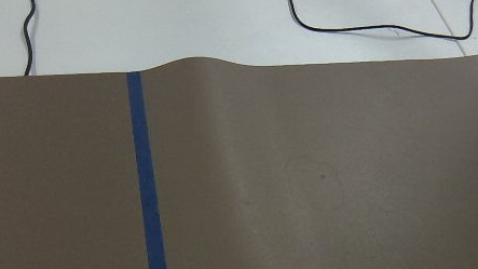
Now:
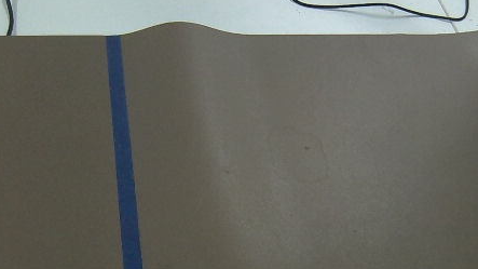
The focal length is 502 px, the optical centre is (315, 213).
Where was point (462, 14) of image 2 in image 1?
[467, 33]
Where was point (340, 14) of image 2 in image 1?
[348, 37]
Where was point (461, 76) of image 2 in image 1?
[469, 99]
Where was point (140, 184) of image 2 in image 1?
[165, 218]
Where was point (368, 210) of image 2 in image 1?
[385, 236]
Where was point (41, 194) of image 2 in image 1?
[71, 231]
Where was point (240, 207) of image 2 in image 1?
[261, 238]
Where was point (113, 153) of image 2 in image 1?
[138, 189]
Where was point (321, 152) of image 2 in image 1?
[336, 181]
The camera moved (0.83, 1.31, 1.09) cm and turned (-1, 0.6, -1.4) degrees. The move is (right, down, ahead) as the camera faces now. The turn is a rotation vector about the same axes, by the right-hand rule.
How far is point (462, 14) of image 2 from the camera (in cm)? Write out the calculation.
Same point in image 1: (467, 33)
Lens distortion: small
With the camera's turn undone = (467, 33) rotated by (1, -0.6, 1.4) degrees = (467, 27)
Disparity in y = 27 - 14 = 13 px
Pixels from centre = 27 - 213 = -186 px
Depth = (focal length · move down - pixels from centre · move ahead) / disparity = (502 · 1.31 - (-186) · 1.09) / 13 = (657.62 - (-202.74)) / 13 = 860.36 / 13 = 66.2 cm
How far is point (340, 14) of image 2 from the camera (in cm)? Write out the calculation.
Same point in image 1: (348, 37)
Lens distortion: small
With the camera's turn undone = (348, 37) rotated by (1, -0.6, 1.4) degrees = (347, 28)
Disparity in y = 28 - 14 = 14 px
Pixels from centre = 28 - 213 = -185 px
Depth = (focal length · move down - pixels from centre · move ahead) / disparity = (502 · 1.31 - (-185) · 1.09) / 14 = (657.62 - (-201.65)) / 14 = 859.27 / 14 = 61.4 cm
